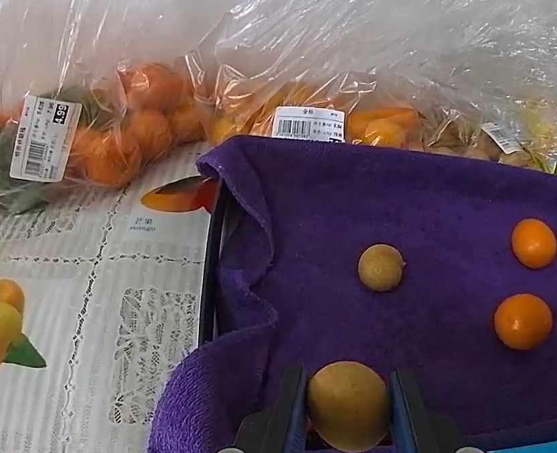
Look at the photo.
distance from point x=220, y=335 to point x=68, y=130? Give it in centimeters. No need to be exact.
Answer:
15 cm.
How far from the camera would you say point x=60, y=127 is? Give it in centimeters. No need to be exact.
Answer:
21 cm.
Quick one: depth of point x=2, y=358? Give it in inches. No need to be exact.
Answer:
7 in.
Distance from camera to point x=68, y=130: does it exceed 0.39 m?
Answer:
No.
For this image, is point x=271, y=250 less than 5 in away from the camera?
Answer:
No.
